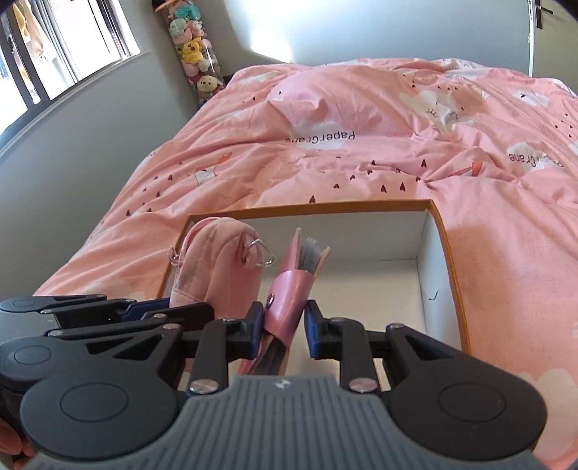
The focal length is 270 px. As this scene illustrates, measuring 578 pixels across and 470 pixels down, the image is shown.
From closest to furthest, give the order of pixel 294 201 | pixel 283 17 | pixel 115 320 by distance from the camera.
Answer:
pixel 115 320
pixel 294 201
pixel 283 17

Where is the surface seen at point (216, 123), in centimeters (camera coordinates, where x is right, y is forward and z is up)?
(-18.3, 65.5, 32.3)

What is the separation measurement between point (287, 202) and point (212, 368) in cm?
36.9

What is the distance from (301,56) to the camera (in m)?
1.471

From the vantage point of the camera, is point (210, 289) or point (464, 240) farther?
point (464, 240)

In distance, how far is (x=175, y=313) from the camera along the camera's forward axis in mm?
147

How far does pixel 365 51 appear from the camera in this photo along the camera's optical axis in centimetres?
133.5

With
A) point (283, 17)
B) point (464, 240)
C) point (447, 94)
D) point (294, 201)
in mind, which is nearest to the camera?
point (464, 240)

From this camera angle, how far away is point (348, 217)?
11.80 inches

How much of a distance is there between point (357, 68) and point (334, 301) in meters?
0.556

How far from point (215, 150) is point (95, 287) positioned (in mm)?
421

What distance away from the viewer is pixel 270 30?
1.365 metres

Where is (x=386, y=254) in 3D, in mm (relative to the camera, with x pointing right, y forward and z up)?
(137, 343, -14)

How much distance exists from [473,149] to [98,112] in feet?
5.202

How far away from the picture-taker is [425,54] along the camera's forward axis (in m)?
1.203

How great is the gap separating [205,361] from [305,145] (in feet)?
1.950

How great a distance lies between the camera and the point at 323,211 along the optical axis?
298 millimetres

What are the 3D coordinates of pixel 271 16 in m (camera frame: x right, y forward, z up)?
(-0.087, 1.283, 1.475)

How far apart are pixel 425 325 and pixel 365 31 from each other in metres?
1.735

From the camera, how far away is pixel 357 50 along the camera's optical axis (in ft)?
4.412

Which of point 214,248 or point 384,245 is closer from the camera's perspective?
point 214,248

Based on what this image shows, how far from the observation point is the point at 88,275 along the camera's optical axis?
1.003 ft

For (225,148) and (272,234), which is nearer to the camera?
(272,234)
